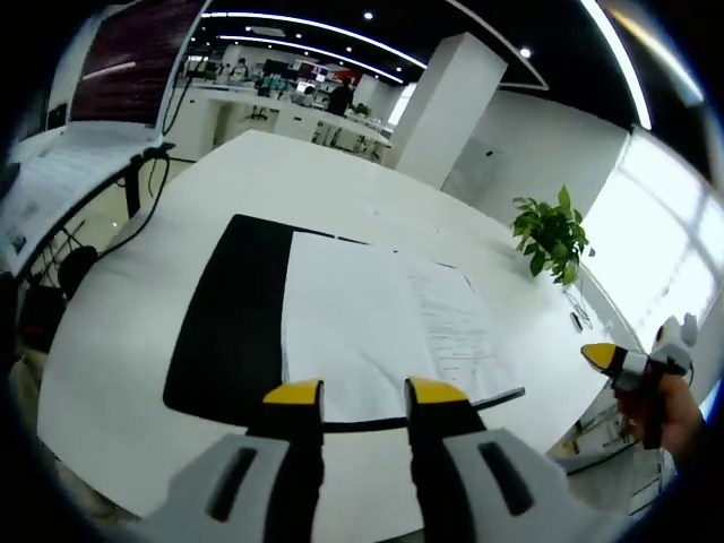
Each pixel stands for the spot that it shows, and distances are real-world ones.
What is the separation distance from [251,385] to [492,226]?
4.226 feet

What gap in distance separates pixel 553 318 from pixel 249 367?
2.800 ft

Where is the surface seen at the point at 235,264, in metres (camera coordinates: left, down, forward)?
(0.171, -0.010, 0.285)

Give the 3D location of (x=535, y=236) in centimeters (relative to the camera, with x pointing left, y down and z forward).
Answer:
(-64.6, -13.1, 72.6)

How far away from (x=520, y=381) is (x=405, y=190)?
2.489 ft

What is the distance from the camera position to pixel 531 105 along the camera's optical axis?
84.22 inches

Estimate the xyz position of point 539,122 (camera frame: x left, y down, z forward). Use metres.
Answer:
(-2.319, -1.980, 2.053)

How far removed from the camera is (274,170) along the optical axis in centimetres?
55.9

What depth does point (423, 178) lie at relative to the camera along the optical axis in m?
2.828

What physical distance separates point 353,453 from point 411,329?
181 millimetres

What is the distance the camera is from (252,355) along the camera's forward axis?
0.208m

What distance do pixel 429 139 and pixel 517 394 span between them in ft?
9.358

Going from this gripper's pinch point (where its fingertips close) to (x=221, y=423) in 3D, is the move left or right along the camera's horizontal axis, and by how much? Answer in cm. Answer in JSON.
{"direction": "left", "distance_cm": 12.6}

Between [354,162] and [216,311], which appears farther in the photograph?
[354,162]

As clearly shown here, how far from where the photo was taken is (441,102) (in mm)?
2136

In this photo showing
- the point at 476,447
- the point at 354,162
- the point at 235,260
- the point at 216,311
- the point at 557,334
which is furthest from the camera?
the point at 354,162

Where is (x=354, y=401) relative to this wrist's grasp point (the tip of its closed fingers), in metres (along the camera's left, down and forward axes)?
(0.013, 0.070, 0.096)

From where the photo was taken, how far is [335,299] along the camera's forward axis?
1.013 ft

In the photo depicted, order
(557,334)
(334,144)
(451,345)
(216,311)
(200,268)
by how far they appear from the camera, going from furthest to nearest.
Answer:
(334,144) → (557,334) → (451,345) → (200,268) → (216,311)

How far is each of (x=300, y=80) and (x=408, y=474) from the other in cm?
525.9

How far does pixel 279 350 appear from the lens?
226 millimetres

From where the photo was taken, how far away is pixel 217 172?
44.9 cm

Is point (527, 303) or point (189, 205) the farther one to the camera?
point (527, 303)

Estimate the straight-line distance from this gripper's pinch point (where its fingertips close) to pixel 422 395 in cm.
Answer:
3.2

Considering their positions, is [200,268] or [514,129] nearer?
[200,268]

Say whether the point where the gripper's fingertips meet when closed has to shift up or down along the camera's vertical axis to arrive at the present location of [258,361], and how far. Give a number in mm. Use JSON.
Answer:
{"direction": "down", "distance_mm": 30}

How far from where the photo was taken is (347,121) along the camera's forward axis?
2579 millimetres
